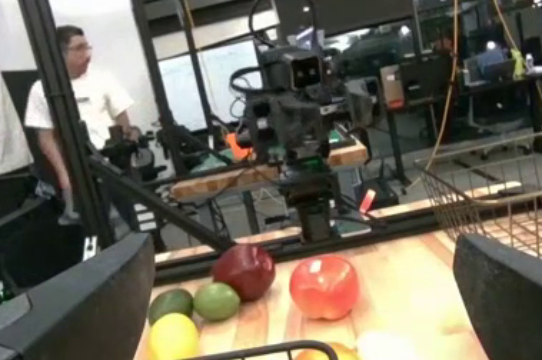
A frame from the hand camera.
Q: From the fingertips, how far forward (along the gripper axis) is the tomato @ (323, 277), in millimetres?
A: Close to 359 millimetres.
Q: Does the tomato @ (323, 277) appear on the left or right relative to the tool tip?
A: My answer: right.
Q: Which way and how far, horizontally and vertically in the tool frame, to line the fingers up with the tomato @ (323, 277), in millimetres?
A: Move 48 millimetres to the right and 236 millimetres down.
